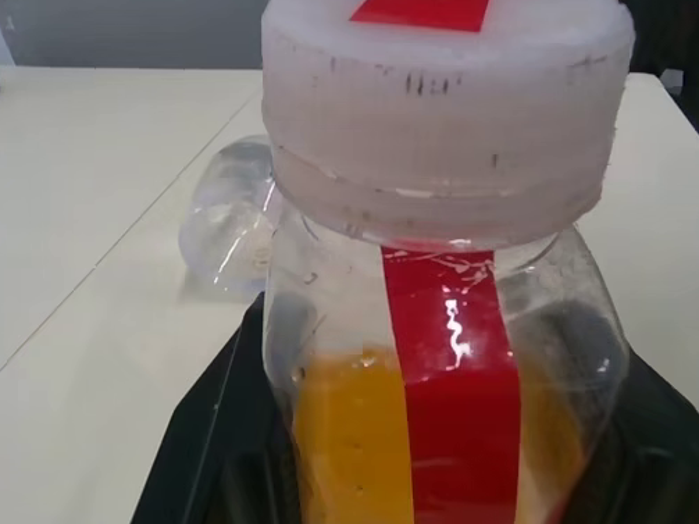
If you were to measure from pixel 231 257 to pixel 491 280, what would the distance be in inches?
8.86

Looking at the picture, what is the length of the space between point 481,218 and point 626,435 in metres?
0.030

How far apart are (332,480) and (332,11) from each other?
0.053 meters

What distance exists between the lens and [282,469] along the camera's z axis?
0.208 ft

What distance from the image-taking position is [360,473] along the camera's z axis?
0.061 meters

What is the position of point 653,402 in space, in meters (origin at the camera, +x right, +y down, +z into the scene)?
(0.036, 0.017, 0.065)

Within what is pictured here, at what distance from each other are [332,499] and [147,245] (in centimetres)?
30.2

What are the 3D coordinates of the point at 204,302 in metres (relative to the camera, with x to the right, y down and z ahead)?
(-0.075, 0.021, 0.289)

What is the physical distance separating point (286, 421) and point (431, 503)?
18 millimetres

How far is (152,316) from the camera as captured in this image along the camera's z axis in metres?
0.284

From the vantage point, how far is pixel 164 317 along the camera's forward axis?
11.14 inches

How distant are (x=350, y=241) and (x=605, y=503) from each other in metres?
0.042

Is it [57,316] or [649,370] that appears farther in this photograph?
[57,316]

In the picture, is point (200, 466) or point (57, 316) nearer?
point (200, 466)

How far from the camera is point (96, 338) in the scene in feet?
0.897

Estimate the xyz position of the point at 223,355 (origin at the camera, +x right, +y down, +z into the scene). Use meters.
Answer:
(-0.016, 0.012, 0.073)

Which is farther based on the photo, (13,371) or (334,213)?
(13,371)

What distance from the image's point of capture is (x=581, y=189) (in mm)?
60

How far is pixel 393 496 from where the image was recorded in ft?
0.202

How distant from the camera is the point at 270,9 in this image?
6.2 cm

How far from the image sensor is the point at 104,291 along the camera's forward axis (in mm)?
303
